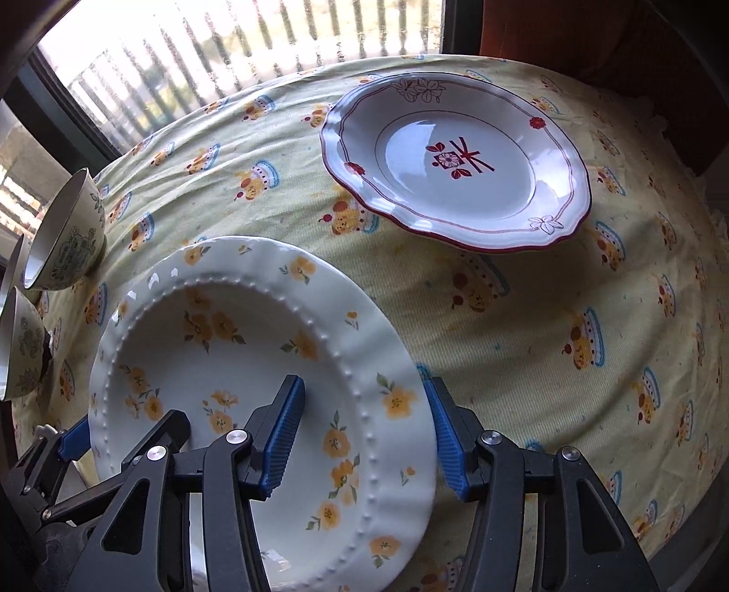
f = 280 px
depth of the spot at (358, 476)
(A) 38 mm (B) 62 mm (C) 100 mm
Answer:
C
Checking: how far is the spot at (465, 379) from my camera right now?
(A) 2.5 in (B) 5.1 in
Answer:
B
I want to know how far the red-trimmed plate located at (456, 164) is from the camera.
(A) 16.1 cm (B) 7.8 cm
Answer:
A
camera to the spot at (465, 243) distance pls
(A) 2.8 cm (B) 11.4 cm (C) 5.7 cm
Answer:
B
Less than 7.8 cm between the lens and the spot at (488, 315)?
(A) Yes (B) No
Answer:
B
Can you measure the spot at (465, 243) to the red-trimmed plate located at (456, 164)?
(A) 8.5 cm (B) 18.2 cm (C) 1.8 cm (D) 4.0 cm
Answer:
A
